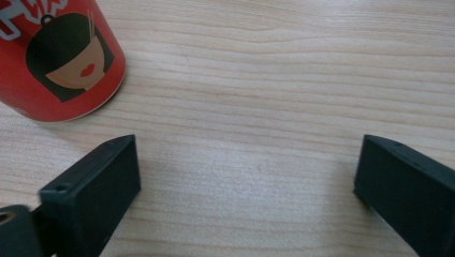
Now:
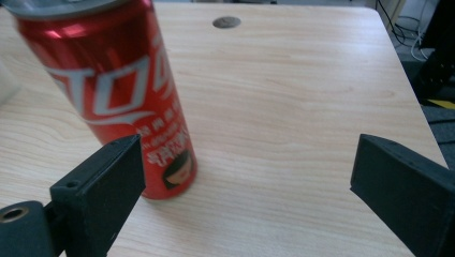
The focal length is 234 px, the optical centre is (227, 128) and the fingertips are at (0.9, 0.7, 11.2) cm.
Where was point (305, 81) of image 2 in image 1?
out of view
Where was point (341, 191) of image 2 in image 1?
[356, 94]
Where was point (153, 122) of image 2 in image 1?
out of view
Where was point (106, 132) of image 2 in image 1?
out of view
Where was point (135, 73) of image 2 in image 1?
out of view
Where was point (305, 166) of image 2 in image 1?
[301, 61]
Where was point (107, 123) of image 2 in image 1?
out of view
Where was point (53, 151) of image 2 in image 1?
out of view
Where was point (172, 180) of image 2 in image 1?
[62, 80]
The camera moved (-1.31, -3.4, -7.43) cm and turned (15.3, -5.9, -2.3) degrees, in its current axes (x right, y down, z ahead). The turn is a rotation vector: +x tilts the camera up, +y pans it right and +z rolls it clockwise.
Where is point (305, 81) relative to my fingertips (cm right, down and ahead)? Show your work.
Same point in image 1: out of view, so can't triangulate
Depth ~ 27.9 cm
Right of the camera = (x - centre x) * depth / focal length = (305 - 227) * 27.9 / 234 = 9.3 cm
Down from the camera = (y - centre y) * depth / focal length = (81 - 128) * 27.9 / 234 = -5.6 cm
Offset = (right, down, depth) - fingertips = (9.3, -5.6, 27.9) - (0.9, 0.7, 11.2) = (8.4, -6.3, 16.7) cm
Between the fingers? no
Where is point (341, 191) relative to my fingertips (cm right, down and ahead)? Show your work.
Same point in image 1: (356, 94)
Lens distortion: small
Without the rotation = (356, 94) rotated by (-15.3, 5.9, 2.3) degrees = (390, 163)
Disparity in x = 390 - 341 = 49 px
Pixels from centre = 390 - 227 = 163 px
Depth = (focal length * move right - pixels from centre * move ahead) / disparity = (234 * (-1.31) - 163 * (-7.43)) / 49 = (-306.54 - (-1211.09)) / 49 = 904.55 / 49 = 18.5 cm
Right of the camera = (x - centre x) * depth / focal length = (341 - 227) * 18.5 / 234 = 9.0 cm
Down from the camera = (y - centre y) * depth / focal length = (191 - 128) * 18.5 / 234 = 5.0 cm
Offset = (right, down, depth) - fingertips = (9.0, 5.0, 18.5) - (0.9, 0.7, 11.2) = (8.1, 4.3, 7.3) cm
Between the fingers? no
